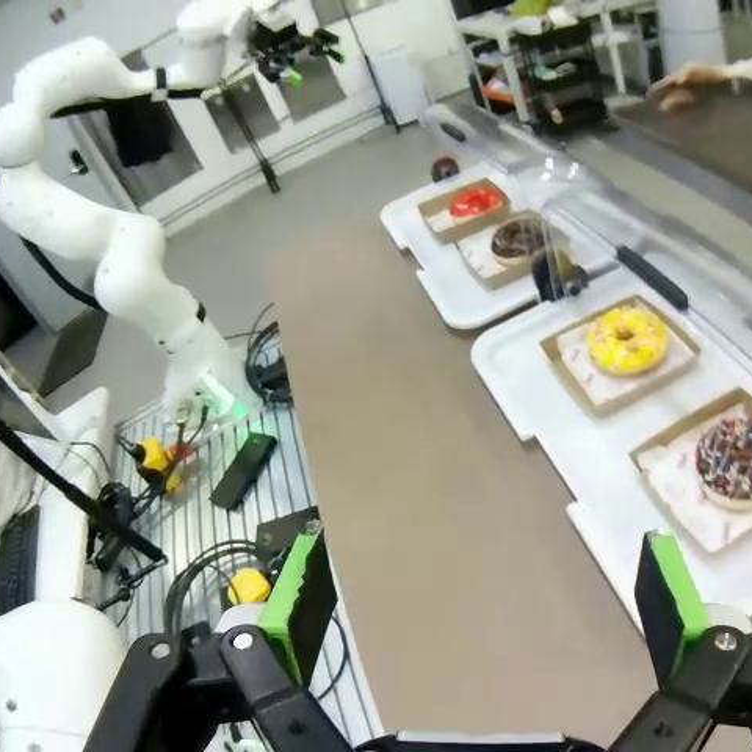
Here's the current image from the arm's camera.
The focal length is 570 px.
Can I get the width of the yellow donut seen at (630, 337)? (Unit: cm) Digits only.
9.3
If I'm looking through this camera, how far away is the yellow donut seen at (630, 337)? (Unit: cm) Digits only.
64.5
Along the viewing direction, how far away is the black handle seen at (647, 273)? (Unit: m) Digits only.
0.436
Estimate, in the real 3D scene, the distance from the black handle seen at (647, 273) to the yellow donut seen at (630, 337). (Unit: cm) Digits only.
21.7
